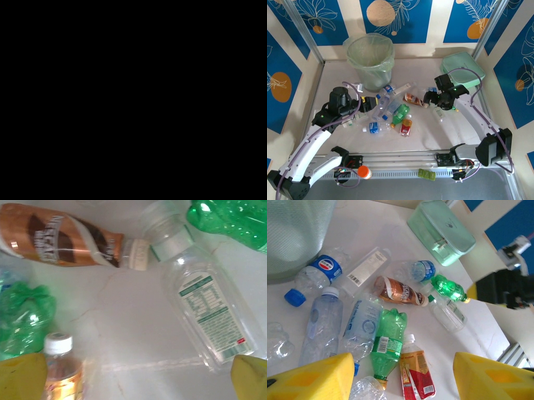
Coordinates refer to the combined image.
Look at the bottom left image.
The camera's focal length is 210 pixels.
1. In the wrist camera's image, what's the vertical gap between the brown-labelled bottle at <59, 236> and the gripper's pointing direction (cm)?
That's 3.1 cm up, gripper frame.
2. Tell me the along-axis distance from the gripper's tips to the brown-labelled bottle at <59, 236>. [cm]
Still 13.0 cm.
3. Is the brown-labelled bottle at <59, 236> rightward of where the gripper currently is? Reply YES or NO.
NO.
